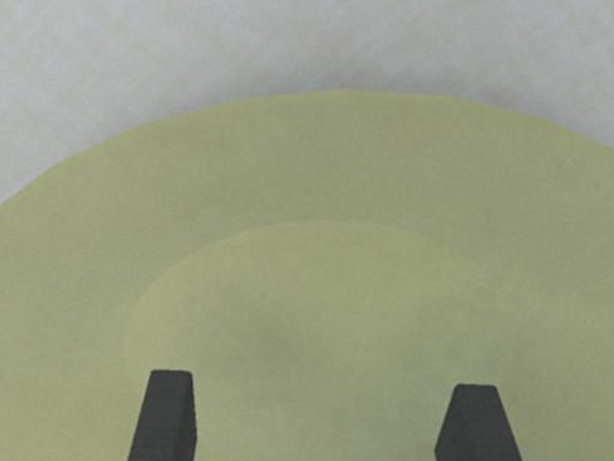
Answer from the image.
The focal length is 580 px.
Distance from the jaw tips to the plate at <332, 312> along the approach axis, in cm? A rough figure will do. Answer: 4 centimeters.
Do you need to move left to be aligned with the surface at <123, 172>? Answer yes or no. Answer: Yes.
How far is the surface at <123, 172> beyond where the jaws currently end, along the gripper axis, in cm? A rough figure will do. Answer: 2 centimeters.
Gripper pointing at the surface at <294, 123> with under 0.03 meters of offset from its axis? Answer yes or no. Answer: No.
